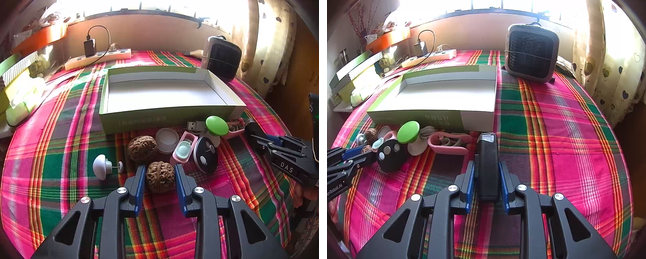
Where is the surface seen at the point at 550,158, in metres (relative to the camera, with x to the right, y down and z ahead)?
(0.079, 0.030, 0.132)

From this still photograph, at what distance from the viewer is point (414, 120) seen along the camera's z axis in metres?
0.153

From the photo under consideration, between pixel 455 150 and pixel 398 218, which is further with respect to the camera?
pixel 455 150

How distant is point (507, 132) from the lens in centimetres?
15.8

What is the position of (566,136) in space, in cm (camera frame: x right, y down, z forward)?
(11.9, 0.4, 15.2)

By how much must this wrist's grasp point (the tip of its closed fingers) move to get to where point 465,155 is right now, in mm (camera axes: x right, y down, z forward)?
(-23, -12, 10)

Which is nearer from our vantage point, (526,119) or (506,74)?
(526,119)

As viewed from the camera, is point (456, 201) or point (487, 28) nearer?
point (456, 201)

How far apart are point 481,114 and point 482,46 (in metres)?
0.535

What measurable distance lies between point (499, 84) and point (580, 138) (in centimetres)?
18.2

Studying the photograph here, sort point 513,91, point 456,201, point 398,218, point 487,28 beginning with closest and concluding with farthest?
point 398,218 → point 456,201 → point 513,91 → point 487,28

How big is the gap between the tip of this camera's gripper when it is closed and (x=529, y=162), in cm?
4.9

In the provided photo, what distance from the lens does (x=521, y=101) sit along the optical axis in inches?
7.95

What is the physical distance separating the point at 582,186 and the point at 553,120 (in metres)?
0.109

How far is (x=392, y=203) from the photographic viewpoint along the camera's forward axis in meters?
0.095

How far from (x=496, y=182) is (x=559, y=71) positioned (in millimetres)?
427

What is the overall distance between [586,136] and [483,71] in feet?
0.750

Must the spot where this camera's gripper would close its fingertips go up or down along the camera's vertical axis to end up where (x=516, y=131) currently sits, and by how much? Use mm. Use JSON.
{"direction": "up", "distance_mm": 39}

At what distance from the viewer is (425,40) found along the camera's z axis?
1.536ft

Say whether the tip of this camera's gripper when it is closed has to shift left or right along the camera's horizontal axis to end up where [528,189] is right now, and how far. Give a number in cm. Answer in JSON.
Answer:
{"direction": "right", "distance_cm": 2.8}

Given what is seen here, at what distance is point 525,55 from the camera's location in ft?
0.683

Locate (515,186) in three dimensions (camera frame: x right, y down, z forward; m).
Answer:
(0.021, 0.037, 0.080)

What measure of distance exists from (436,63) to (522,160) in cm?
41.8

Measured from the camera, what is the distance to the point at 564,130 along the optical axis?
159 millimetres

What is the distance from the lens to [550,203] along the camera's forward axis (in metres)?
0.062

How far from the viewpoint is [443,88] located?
0.232 meters

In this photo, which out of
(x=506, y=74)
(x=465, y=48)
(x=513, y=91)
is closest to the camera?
(x=513, y=91)
